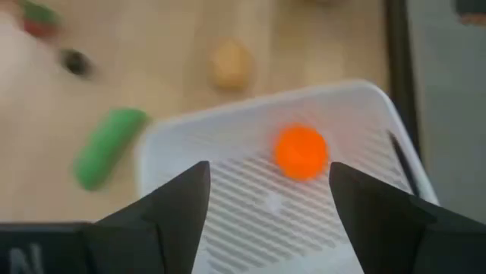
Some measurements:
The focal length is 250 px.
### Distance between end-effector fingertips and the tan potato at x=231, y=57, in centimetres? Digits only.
18

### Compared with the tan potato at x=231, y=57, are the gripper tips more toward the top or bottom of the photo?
bottom

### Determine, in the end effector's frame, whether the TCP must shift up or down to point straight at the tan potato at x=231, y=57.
up

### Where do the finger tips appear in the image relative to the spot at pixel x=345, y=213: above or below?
above

